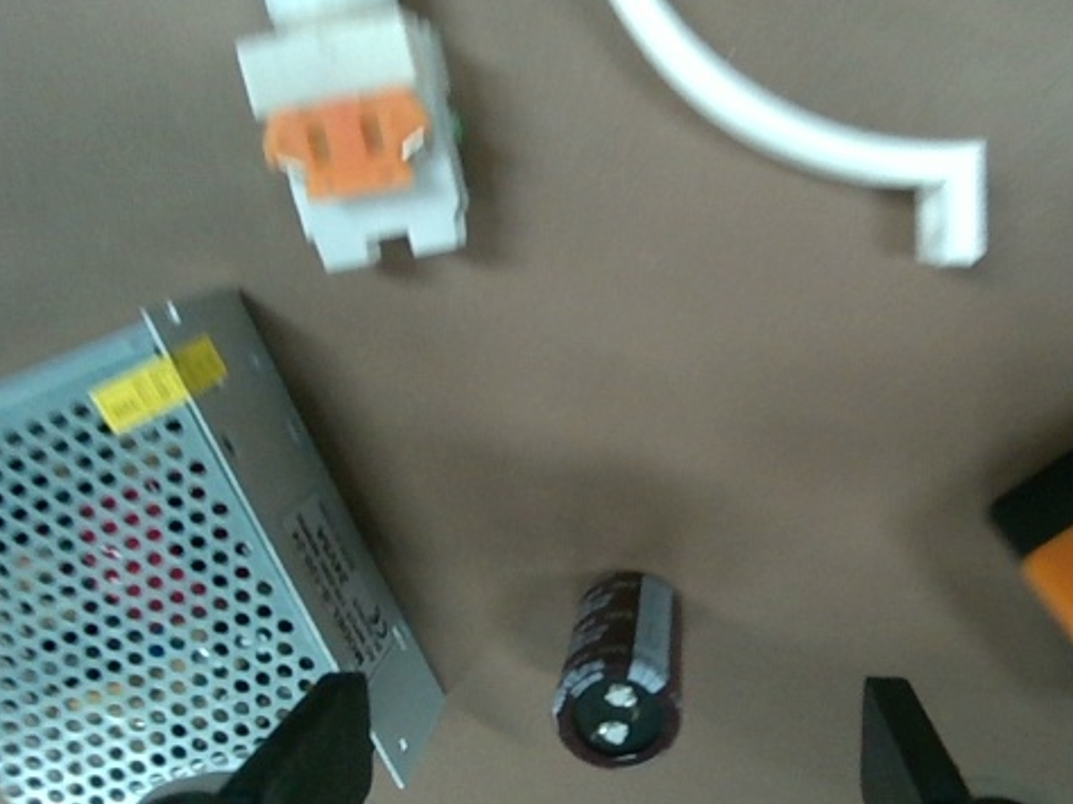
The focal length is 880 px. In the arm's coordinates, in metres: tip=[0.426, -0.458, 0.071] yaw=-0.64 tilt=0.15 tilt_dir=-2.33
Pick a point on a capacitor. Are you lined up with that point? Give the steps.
Capacitor: pixel (621, 664)
Going straight down, the gripper lands at: (630, 613)
Gap right in the picture ≈ -0.001 m
Gap up in the picture ≈ -0.004 m
Picture right, in the arm's axes = (cos(yaw), sin(yaw)) = (cos(-0.64), sin(-0.64)) = (0.802, -0.597)
Picture up, in the arm's axes = (-sin(yaw), cos(yaw)) = (0.597, 0.802)
Move = gap right × picture right + gap up × picture up = -0.001 × (0.802, -0.597) + (-0.004) × (0.597, 0.802) = (-0.003, -0.003) m
New position = tip + move = (0.426, -0.458) + (-0.003, -0.003) = (0.423, -0.461) m
Length of the move = √((-0.003)² + (-0.003)²) = 0.004 m
Lined up (within 0.02 m)? 0.004 < 0.02, so yes
